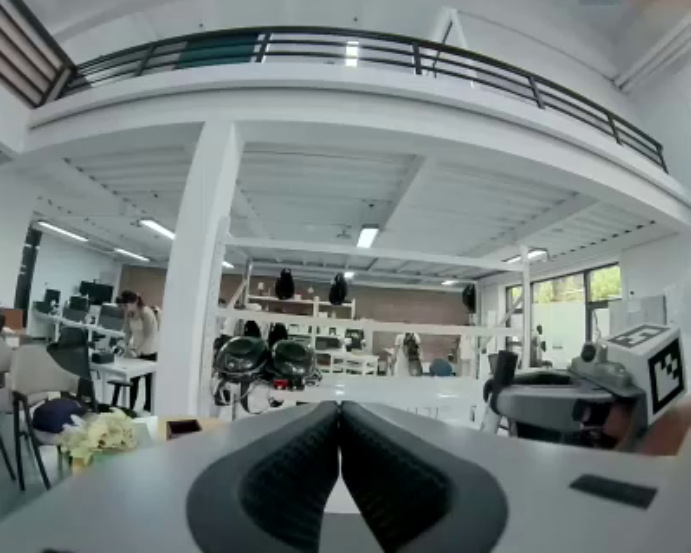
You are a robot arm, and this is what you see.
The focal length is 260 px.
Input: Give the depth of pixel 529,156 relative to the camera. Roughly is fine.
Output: 162cm
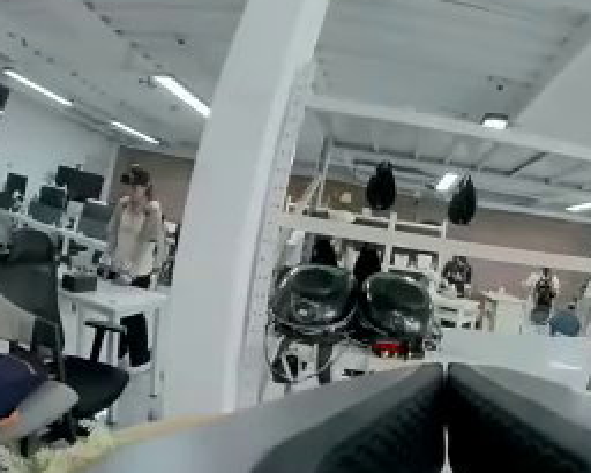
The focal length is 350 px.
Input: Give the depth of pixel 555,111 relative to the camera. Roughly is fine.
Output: 245cm
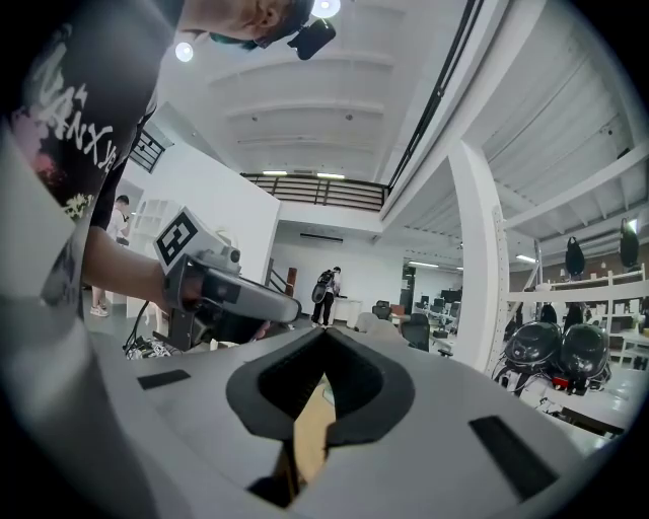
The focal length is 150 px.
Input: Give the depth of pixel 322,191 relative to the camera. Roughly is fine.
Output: 369cm
